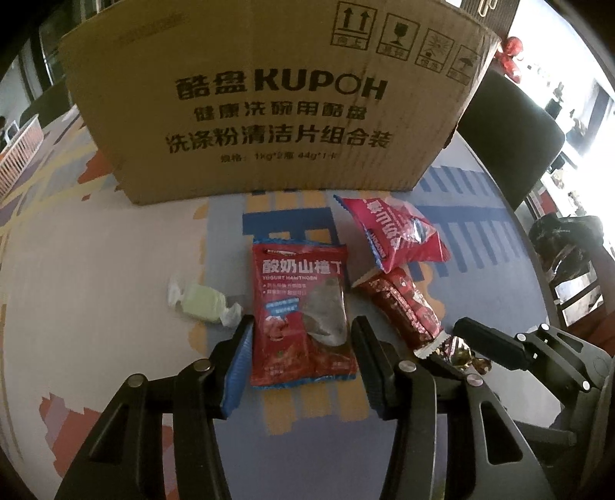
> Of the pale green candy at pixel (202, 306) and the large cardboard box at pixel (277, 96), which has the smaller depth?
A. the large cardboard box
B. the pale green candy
A
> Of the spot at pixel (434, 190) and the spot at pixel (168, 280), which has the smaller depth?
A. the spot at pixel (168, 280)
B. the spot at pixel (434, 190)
A
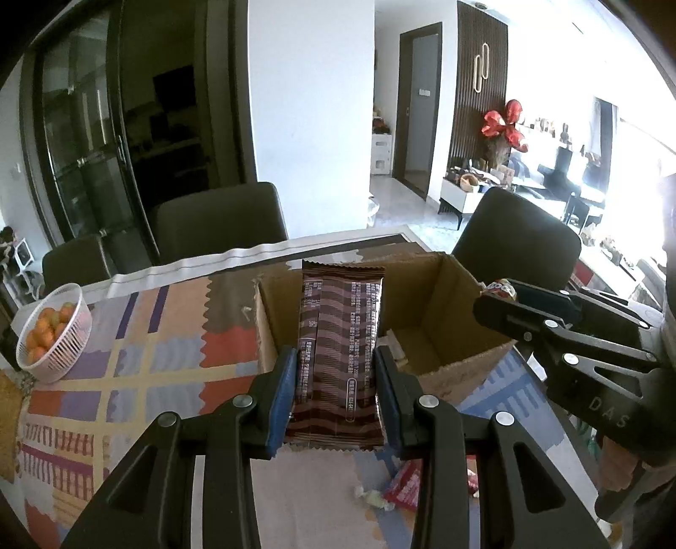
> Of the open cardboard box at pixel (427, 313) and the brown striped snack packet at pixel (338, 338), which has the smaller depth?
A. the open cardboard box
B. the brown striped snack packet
B
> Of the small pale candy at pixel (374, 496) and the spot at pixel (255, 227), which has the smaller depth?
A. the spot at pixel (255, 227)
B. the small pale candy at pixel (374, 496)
B
